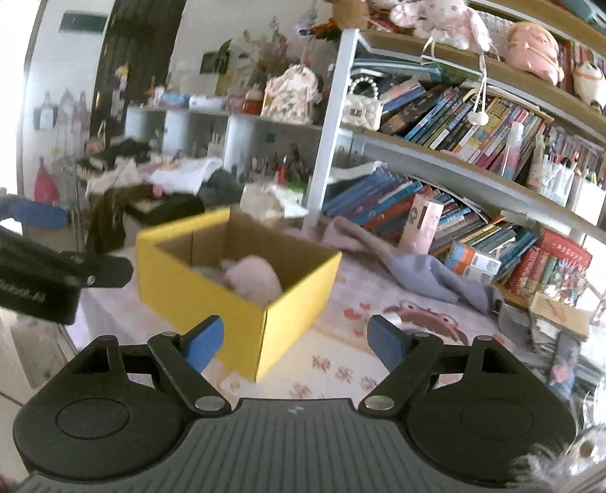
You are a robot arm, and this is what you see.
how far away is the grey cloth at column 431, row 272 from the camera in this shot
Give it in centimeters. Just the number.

63.9

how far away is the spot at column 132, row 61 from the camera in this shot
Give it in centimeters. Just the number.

146.7

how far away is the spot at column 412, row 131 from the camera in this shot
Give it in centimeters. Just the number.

71.0

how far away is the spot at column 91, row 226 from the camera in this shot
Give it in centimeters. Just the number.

79.8

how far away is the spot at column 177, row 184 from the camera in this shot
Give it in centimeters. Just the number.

81.4

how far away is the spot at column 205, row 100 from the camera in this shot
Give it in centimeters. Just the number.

100.4

